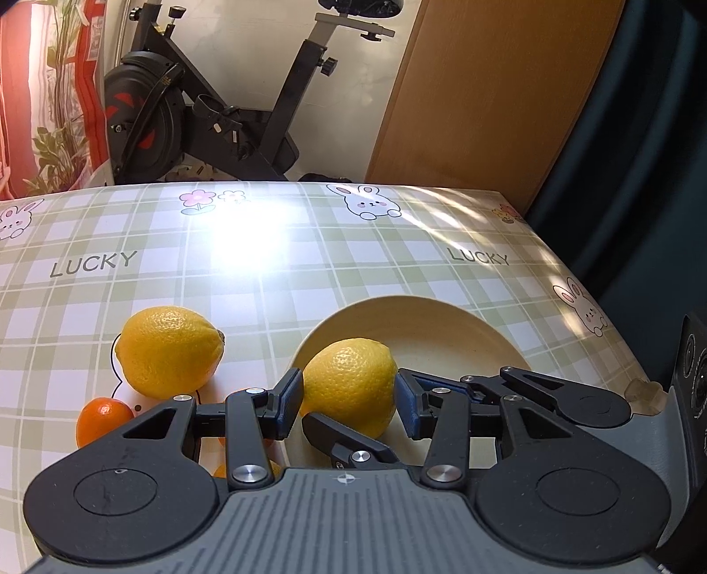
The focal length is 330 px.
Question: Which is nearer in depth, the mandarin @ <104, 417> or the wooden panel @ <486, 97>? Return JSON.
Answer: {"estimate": "mandarin"}

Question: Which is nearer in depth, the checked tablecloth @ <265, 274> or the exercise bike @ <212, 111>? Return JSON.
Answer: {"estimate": "checked tablecloth"}

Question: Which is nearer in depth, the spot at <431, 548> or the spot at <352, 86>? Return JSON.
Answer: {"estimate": "spot at <431, 548>"}

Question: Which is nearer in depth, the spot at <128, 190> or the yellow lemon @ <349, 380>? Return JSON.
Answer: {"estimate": "yellow lemon @ <349, 380>"}

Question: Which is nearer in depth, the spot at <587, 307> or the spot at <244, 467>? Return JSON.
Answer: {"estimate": "spot at <244, 467>"}

